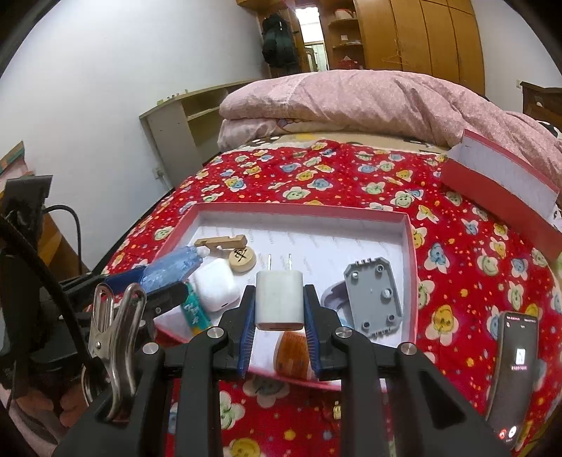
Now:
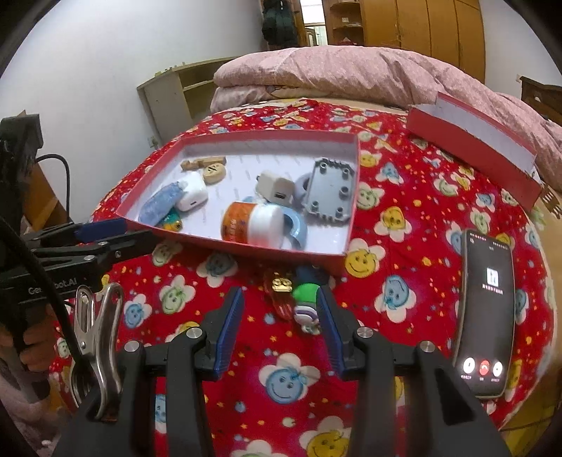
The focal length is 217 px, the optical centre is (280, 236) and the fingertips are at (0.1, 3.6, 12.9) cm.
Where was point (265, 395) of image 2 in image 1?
out of view
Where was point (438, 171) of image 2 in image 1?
[478, 241]
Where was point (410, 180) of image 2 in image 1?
[456, 261]
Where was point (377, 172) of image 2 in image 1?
[424, 256]
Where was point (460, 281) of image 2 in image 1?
[494, 367]
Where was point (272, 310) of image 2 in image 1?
[330, 428]
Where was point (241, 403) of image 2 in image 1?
out of view
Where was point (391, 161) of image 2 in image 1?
[438, 240]
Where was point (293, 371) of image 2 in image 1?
out of view
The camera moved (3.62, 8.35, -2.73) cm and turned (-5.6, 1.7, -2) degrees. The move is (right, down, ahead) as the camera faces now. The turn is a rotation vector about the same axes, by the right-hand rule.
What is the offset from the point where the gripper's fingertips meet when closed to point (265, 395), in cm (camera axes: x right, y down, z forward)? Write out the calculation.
In image 1: out of view, so can't triangulate
Depth by eye: about 12.2 cm
Right of the camera: about -1.1 cm
Down from the camera: about 11.2 cm
From the fingertips = (right, down, depth) - fingertips = (-1.1, 11.2, 12.2) - (0.1, 3.6, 12.9) = (-1.2, 7.6, -0.7) cm
Between the fingers? no
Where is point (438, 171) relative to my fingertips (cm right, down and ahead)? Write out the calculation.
In image 1: (478, 241)
Lens distortion: too large to triangulate
Depth by eye: about 21.3 cm
Right of the camera: about 20.1 cm
Down from the camera: about -8.2 cm
From the fingertips = (right, down, depth) - fingertips = (20.1, -8.2, 21.3) - (0.1, 3.6, 12.9) = (20.0, -11.8, 8.4) cm
Between the fingers? no
